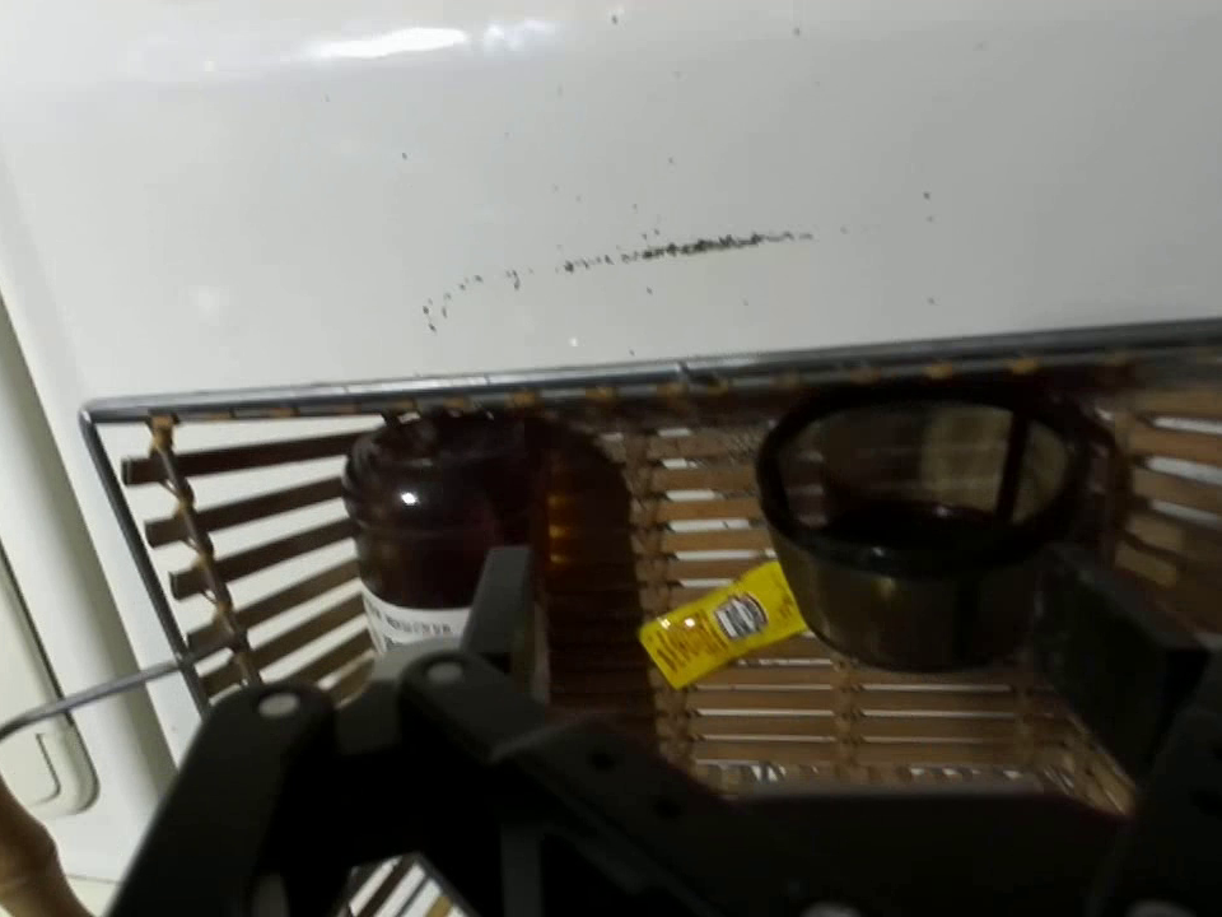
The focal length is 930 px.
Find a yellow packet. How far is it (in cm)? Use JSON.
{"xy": [726, 623], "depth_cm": 38.4}
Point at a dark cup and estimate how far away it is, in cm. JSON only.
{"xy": [918, 572], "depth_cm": 25.3}
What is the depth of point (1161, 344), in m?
0.208
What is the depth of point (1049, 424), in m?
0.292
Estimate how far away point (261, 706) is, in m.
0.105
